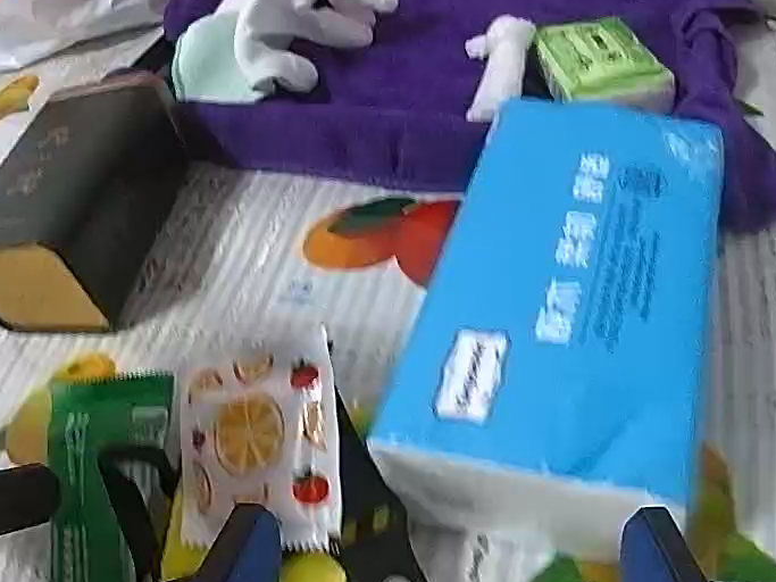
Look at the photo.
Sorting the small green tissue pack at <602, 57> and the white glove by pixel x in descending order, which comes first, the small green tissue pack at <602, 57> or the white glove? the small green tissue pack
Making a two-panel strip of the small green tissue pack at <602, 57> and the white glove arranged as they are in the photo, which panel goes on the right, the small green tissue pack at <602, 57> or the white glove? the small green tissue pack
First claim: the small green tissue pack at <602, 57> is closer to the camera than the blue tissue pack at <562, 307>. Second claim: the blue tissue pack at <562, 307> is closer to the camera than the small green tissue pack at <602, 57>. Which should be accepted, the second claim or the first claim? the second claim
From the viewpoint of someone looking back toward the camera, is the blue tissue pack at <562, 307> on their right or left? left
